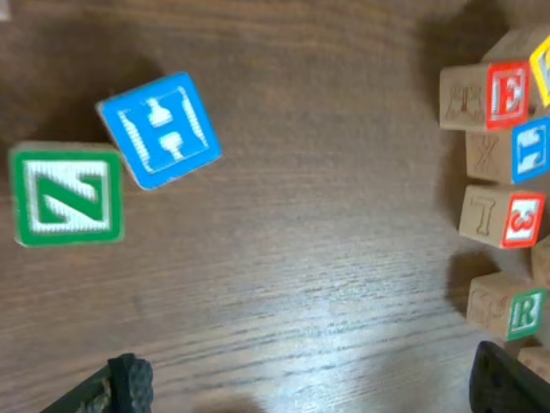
[request] If something were placed exactly halfway between the blue-topped block at (156, 118) and the green block at (67, 176), would it appear to the right of the blue-topped block at (156, 118)?
[reply] no
[request] For someone standing across from the camera and looking straight back at it, is the blue-topped block at (156, 118) to the right or left of the green block at (67, 176)?
[reply] left
